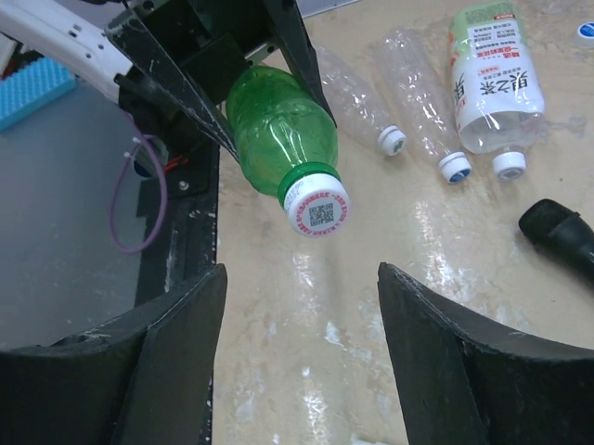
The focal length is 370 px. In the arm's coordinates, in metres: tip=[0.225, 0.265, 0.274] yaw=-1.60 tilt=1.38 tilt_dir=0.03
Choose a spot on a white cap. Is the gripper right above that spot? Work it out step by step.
White cap: at (316, 206)
Going straight down, the gripper lands at: (370, 362)
Error right in the picture ~ 0.007 m (as if seen from straight overhead; perspective puts the point's pixel left of the landing spot)
Error up in the picture ~ 0.032 m
Picture right, in the arm's axes = (cos(yaw), sin(yaw)) = (cos(-1.60), sin(-1.60)) = (-0.029, -1.000)
Picture up, in the arm's axes = (-sin(yaw), cos(yaw)) = (1.000, -0.029)
Move = error right * picture right + error up * picture up = 0.007 * (-0.029, -1.000) + 0.032 * (1.000, -0.029) = (0.032, -0.008) m
New position = tip + move = (0.225, 0.265) + (0.032, -0.008) = (0.257, 0.257) m
Distance to move = sqrt(0.032**2 + (-0.008)**2) = 0.033 m
Lined up (within 0.02 m)? 0.033 >= 0.02, so no
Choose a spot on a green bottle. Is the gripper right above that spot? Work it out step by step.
Green bottle: at (283, 132)
Going straight down, the gripper lands at: (370, 362)
Error right in the picture ~ -0.010 m
Error up in the picture ~ 0.080 m
Picture right, in the arm's axes = (cos(yaw), sin(yaw)) = (cos(-1.60), sin(-1.60)) = (-0.029, -1.000)
Picture up, in the arm's axes = (-sin(yaw), cos(yaw)) = (1.000, -0.029)
Move = error right * picture right + error up * picture up = -0.010 * (-0.029, -1.000) + 0.080 * (1.000, -0.029) = (0.080, 0.008) m
New position = tip + move = (0.225, 0.265) + (0.080, 0.008) = (0.305, 0.273) m
Distance to move = sqrt(0.080**2 + 0.008**2) = 0.080 m
Lined up (within 0.02 m)? 0.080 >= 0.02, so no
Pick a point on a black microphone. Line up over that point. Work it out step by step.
Black microphone: at (553, 227)
Going straight down, the gripper lands at: (370, 362)
Error right in the picture ~ 0.182 m
Error up in the picture ~ 0.104 m
Picture right, in the arm's axes = (cos(yaw), sin(yaw)) = (cos(-1.60), sin(-1.60)) = (-0.029, -1.000)
Picture up, in the arm's axes = (-sin(yaw), cos(yaw)) = (1.000, -0.029)
Move = error right * picture right + error up * picture up = 0.182 * (-0.029, -1.000) + 0.104 * (1.000, -0.029) = (0.099, -0.185) m
New position = tip + move = (0.225, 0.265) + (0.099, -0.185) = (0.324, 0.080) m
Distance to move = sqrt(0.099**2 + (-0.185)**2) = 0.210 m
Already lined up (within 0.02 m)? 0.210 >= 0.02, so no
